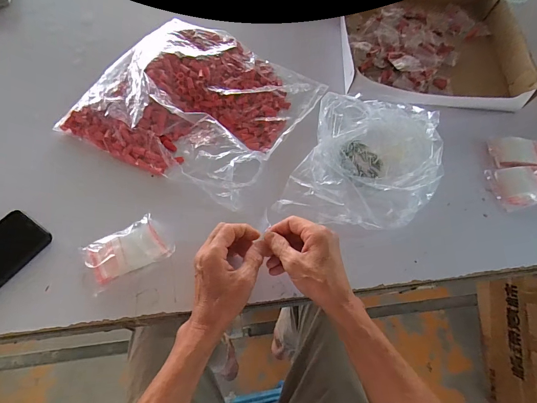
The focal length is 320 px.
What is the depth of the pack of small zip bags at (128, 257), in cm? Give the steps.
Endpoints: (86, 267), (165, 227)
Physical span ≈ 12.0 cm
Span in pixels = √((165 − 86)² + (267 − 227)²) = 89 px
Depth = focal length × physical span / span in pixels = 320 × 12.0 / 89 = 43.1 cm
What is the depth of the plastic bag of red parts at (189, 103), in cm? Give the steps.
Endpoints: (53, 127), (326, 86)
Physical span ≈ 47.3 cm
Span in pixels = √((326 − 53)² + (127 − 86)²) = 276 px
Depth = focal length × physical span / span in pixels = 320 × 47.3 / 276 = 54.8 cm
